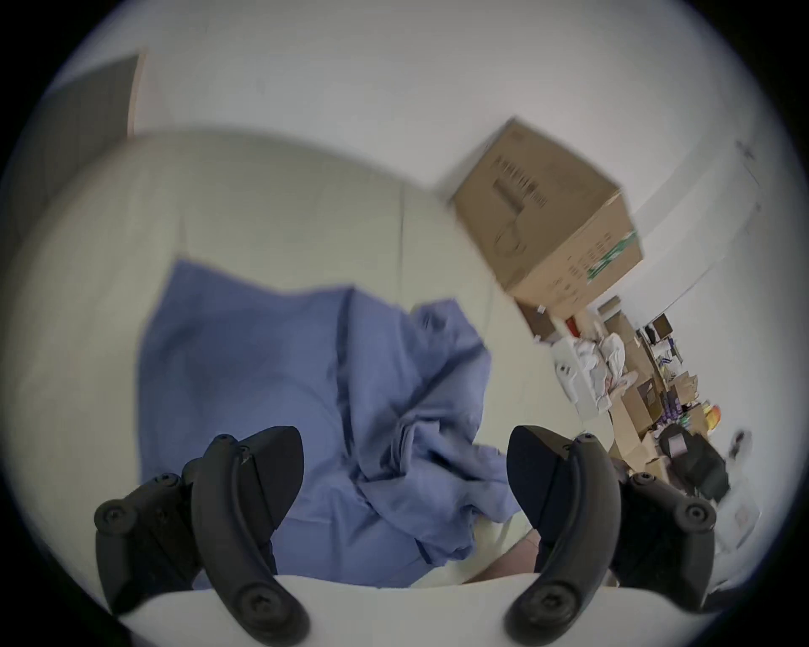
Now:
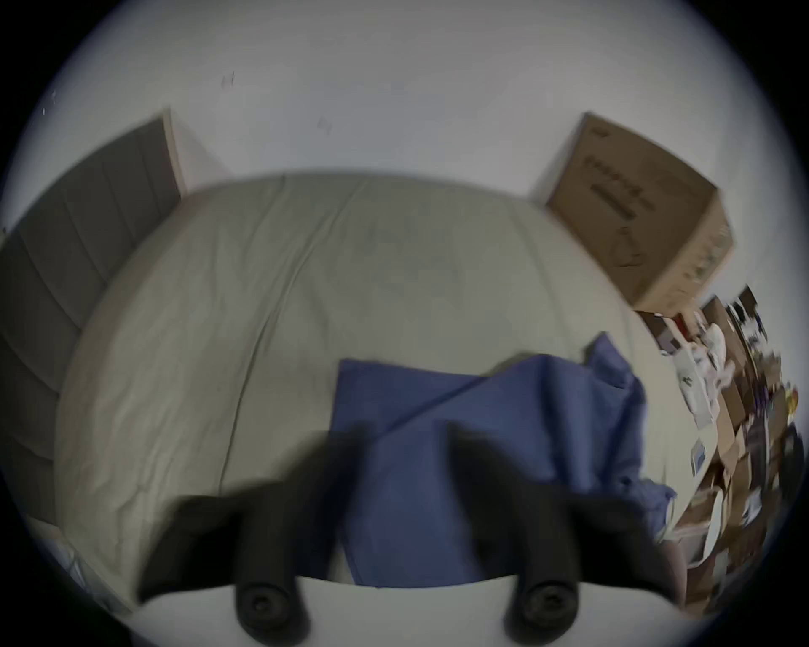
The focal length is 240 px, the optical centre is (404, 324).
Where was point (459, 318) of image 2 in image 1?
[285, 258]
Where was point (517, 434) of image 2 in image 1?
[302, 345]
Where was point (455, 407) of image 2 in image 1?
[252, 311]
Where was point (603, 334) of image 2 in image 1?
[447, 302]
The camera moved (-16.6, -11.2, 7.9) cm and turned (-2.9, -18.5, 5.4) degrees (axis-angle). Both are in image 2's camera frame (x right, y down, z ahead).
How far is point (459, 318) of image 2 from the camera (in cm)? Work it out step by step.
In image 1: (285, 258)
Lens distortion: too large to triangulate
Depth ≈ 33.5 cm
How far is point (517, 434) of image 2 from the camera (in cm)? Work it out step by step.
In image 1: (302, 345)
Lens distortion: too large to triangulate
Depth ≈ 24.8 cm
